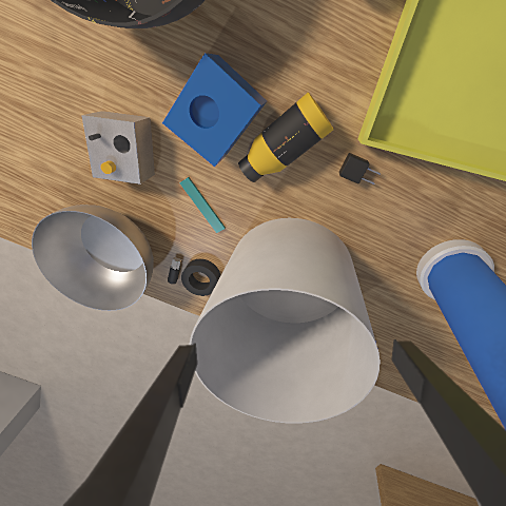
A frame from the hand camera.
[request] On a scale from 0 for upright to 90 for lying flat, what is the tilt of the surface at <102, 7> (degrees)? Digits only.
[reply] 13
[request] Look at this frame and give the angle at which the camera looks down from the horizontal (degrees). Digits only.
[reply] 59
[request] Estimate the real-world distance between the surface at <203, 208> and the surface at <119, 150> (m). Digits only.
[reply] 0.119
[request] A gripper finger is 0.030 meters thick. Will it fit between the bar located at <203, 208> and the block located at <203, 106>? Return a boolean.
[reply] true
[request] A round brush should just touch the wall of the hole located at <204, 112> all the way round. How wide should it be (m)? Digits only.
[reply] 0.031
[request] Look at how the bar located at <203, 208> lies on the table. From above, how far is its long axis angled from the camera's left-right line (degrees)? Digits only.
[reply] 57
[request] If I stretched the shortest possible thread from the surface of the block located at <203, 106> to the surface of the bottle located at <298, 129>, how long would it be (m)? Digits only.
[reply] 0.014
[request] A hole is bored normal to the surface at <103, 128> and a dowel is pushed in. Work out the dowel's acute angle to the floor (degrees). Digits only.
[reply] 89
